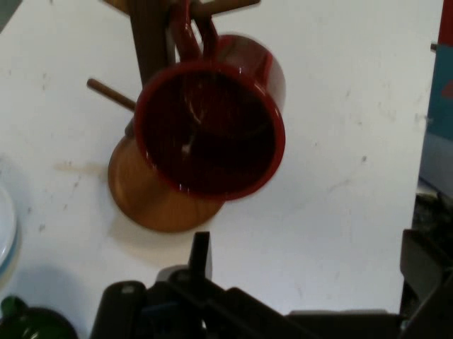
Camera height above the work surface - 49 cm
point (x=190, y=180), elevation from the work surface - 20 cm
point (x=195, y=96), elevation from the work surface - 21 cm
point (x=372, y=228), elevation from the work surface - 0 cm
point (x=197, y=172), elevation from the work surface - 20 cm
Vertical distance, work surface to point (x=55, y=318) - 6 cm
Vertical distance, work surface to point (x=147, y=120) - 24 cm
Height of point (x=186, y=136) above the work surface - 19 cm
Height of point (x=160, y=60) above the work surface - 25 cm
